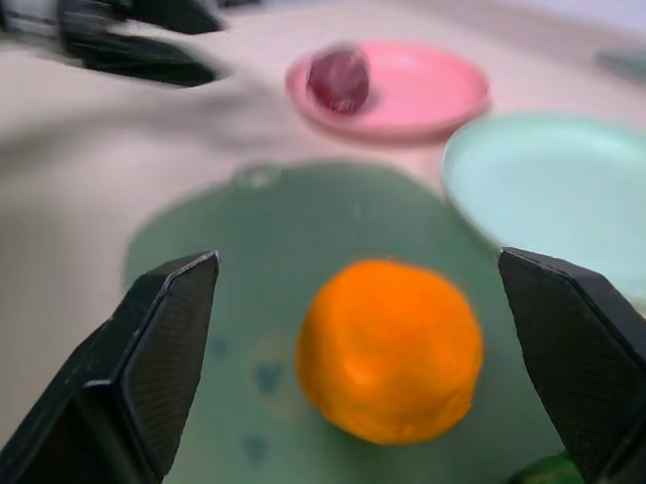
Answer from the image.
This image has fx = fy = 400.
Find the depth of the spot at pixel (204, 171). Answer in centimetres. roughly 30.5 cm
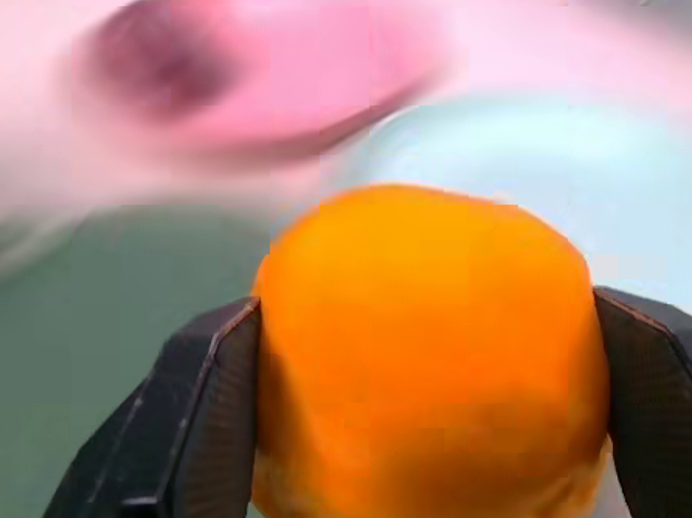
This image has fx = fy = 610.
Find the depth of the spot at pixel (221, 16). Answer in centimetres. roughly 41.1 cm
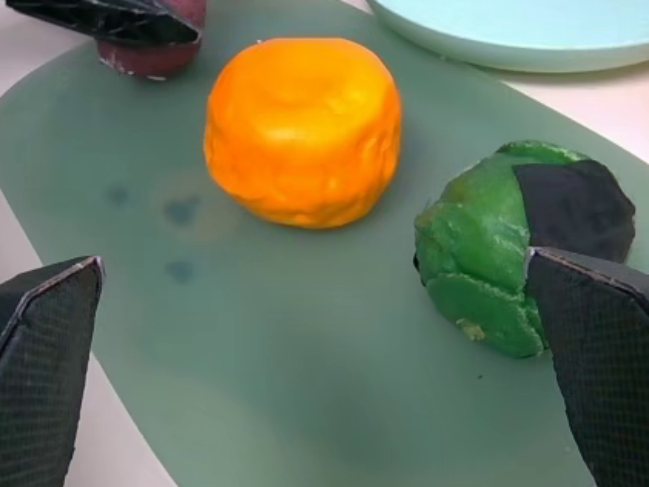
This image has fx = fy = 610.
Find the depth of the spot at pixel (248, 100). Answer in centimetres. roughly 19.7 cm
